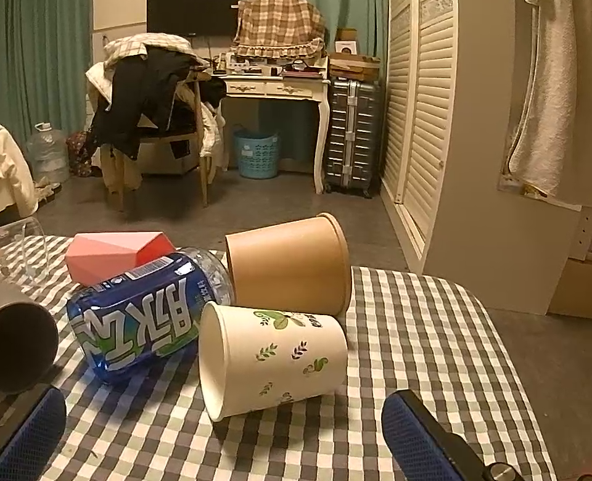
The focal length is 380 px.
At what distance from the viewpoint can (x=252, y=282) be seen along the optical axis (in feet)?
0.90

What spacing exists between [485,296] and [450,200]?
41.3 cm

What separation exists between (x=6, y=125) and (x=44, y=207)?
1611 millimetres

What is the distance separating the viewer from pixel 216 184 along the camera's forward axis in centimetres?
238.0

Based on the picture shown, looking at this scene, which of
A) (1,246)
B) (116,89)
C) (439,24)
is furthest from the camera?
(116,89)

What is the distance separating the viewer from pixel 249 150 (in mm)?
2489

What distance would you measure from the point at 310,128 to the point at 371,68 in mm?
599

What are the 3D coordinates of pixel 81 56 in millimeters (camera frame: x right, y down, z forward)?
(-1699, -1613, 2551)

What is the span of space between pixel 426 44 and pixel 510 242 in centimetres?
96.6

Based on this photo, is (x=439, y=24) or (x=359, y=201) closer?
(x=439, y=24)

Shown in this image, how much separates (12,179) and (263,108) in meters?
1.75

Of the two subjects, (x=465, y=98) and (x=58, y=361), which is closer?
(x=58, y=361)

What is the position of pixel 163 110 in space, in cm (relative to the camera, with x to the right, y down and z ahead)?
(-52.7, -55.2, 145.2)

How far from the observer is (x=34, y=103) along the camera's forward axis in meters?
2.73

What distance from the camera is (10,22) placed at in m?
2.33

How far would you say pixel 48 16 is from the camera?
2386 mm

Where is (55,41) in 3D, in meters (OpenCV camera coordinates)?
(-1.967, -1.827, 2.491)

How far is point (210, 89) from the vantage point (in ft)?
5.97

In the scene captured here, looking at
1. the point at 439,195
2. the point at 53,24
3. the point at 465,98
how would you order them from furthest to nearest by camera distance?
1. the point at 53,24
2. the point at 439,195
3. the point at 465,98

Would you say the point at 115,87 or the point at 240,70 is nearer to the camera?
the point at 115,87

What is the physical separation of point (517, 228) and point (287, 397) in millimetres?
1265

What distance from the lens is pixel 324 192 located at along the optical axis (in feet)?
7.81

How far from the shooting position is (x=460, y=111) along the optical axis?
3.444 feet
